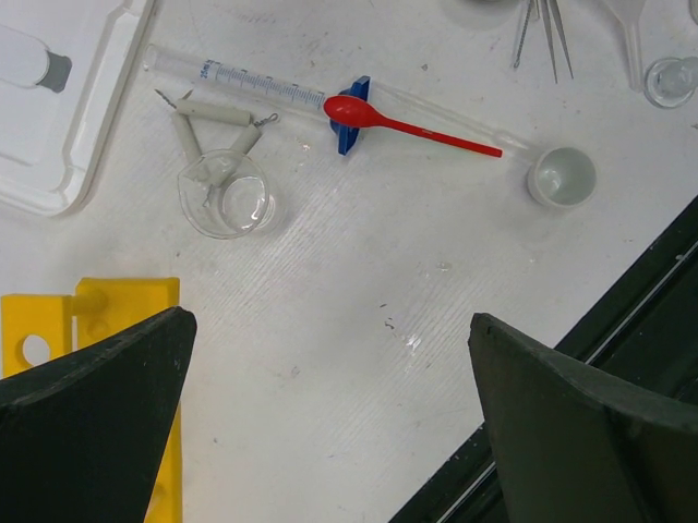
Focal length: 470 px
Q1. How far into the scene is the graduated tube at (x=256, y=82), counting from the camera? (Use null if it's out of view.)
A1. about 0.354 meters

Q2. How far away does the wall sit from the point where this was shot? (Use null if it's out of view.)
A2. null

